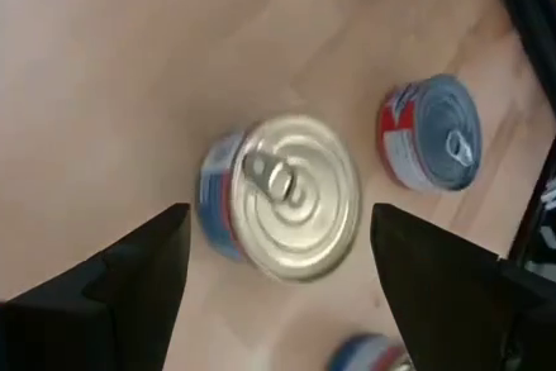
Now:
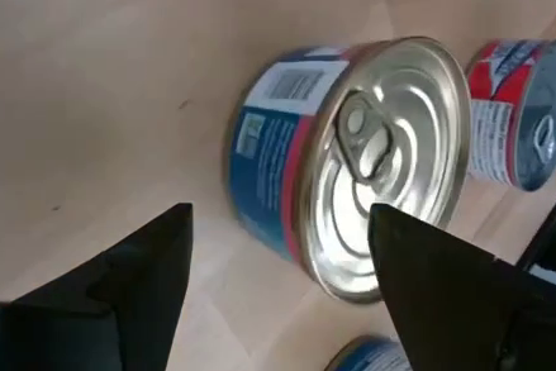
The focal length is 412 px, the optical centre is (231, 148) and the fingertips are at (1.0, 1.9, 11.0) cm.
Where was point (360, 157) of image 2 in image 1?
[269, 187]
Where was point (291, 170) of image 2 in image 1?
[223, 205]
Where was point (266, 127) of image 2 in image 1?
[211, 182]
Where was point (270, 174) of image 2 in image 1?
[217, 211]
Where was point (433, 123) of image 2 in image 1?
[325, 157]
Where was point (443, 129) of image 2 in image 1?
[335, 160]
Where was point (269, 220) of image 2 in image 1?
[226, 242]
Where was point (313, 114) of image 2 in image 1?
[228, 170]
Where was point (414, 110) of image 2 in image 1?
[305, 153]
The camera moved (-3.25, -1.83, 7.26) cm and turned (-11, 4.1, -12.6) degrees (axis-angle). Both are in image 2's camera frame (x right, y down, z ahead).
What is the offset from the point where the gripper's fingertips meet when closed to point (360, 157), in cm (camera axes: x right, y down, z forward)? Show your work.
Match in image 1: (269, 187)
Lens distortion: small
With the camera's turn undone = (269, 187) rotated by (11, -4.1, 12.6) degrees = (239, 112)
Shift in x = 239 − 360 = -121 px
Pixels from centre = 239 − 231 = 8 px
Depth = (focal length × move right − pixels from centre × move ahead) ÷ shift = (412 × (-3.25) − 8 × 7.26) ÷ (-121) = (-1339 − 58.08) ÷ (-121) = -1397.08 ÷ (-121) = 11.5 cm
Right of the camera = (x − centre x) × depth ÷ focal length = (360 − 231) × 11.5 ÷ 412 = 3.6 cm
Down from the camera = (y − centre y) × depth ÷ focal length = (157 − 148) × 11.5 ÷ 412 = 0.3 cm
From the fingertips = (right, down, depth) − fingertips = (3.6, 0.3, 11.5) − (1.0, 1.9, 11.0) = (2.6, -1.6, 0.5) cm
Between the fingers? maybe
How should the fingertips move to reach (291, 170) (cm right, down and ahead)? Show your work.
Match in image 1: (223, 205)
Lens distortion: small
With the camera's turn undone = (223, 205) rotated by (11, -4.1, 12.6) degrees = (190, 120)
Shift in x = 190 − 291 = -101 px
Pixels from centre = 190 − 231 = -41 px
Depth = (focal length × move right − pixels from centre × move ahead) ÷ shift = (412 × (-3.25) − (-41) × 7.26) ÷ (-101) = (-1339 − (-297.66)) ÷ (-101) = -1041.34 ÷ (-101) = 10.3 cm
Right of the camera = (x − centre x) × depth ÷ focal length = (291 − 231) × 10.3 ÷ 412 = 1.5 cm
Down from the camera = (y − centre y) × depth ÷ focal length = (170 − 148) × 10.3 ÷ 412 = 0.6 cm
From the fingertips = (right, down, depth) − fingertips = (1.5, 0.6, 10.3) − (1.0, 1.9, 11.0) = (0.5, -1.3, -0.7) cm
Between the fingers? maybe
